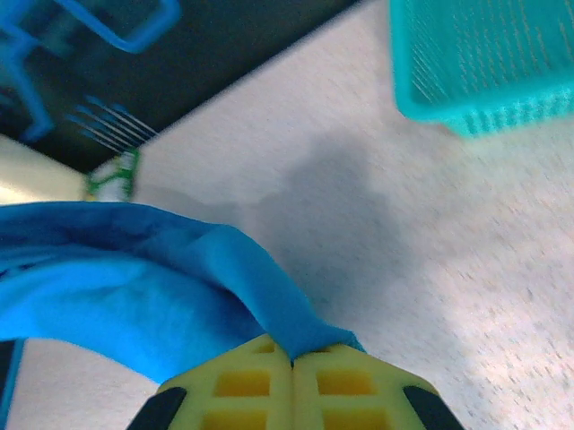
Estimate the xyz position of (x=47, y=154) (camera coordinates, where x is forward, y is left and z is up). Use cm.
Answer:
(75.8, 52.4, 14.0)

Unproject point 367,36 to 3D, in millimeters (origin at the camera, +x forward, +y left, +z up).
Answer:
(487, -110, 255)

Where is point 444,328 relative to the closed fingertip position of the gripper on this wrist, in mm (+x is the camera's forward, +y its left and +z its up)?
(221, -139, -64)

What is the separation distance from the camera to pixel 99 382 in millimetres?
558

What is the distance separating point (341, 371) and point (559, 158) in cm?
34.1

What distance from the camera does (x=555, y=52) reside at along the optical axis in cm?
33.7

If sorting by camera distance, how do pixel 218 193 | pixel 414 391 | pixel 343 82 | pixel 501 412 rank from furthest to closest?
1. pixel 218 193
2. pixel 343 82
3. pixel 501 412
4. pixel 414 391

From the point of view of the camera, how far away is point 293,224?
1.469 ft

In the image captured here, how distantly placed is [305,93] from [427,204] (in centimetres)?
26.0

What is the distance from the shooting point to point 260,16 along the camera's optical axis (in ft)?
1.772

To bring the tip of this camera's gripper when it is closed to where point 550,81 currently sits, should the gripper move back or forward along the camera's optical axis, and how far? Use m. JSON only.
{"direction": "forward", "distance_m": 0.144}

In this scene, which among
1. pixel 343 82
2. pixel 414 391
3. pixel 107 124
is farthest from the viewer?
pixel 107 124

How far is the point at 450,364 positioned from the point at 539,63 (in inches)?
11.87

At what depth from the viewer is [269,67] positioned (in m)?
0.588

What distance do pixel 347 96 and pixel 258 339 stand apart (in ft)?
1.448

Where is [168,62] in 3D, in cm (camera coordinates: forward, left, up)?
(59.5, 20.5, 26.7)

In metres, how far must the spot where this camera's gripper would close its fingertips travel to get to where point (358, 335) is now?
0.284

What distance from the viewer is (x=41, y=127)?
27.22 inches

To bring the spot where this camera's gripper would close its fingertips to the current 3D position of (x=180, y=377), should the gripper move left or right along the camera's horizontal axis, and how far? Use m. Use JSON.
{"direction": "left", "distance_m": 0.022}

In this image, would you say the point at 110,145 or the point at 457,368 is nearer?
the point at 457,368

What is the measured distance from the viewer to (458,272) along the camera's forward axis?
0.323 metres

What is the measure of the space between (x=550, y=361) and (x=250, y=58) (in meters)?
0.579

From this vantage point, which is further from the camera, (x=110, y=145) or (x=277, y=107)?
(x=110, y=145)

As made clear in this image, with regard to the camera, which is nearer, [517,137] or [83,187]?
[517,137]

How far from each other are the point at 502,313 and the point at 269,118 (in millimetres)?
403

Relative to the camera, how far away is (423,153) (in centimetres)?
38.2

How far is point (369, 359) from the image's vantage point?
73 millimetres
